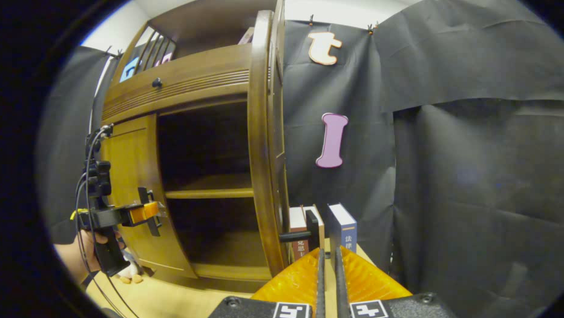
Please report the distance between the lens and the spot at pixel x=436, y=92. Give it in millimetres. 551 mm.
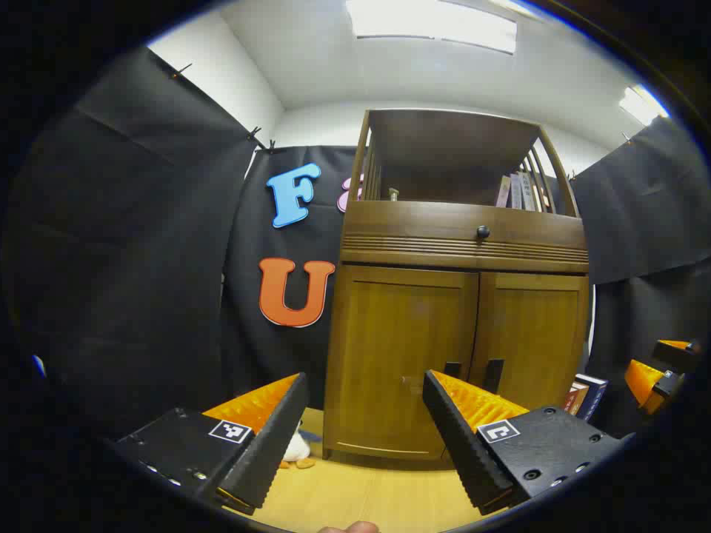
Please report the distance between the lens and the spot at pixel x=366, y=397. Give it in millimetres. 394 mm.
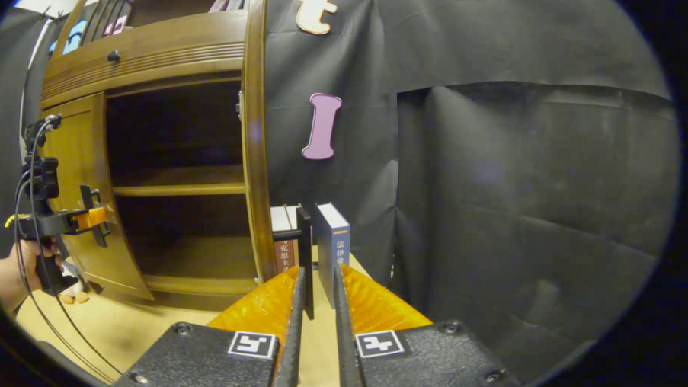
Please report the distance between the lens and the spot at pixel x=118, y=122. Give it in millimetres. 521 mm.
